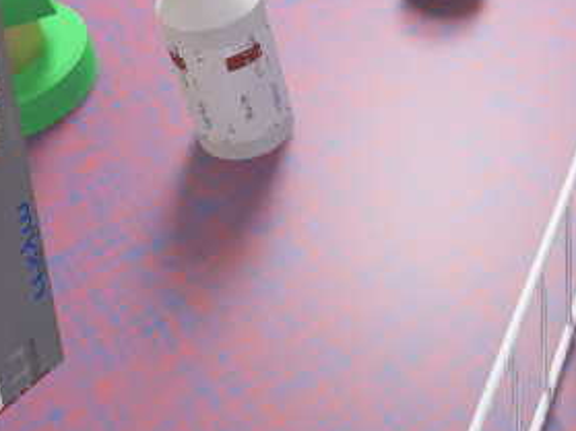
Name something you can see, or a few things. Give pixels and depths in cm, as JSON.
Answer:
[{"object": "bottle", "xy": [221, 46], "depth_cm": 67.9}]

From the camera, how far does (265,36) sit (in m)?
0.697

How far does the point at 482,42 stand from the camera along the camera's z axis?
785 millimetres

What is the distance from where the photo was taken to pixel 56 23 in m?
0.839

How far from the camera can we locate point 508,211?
0.667 m
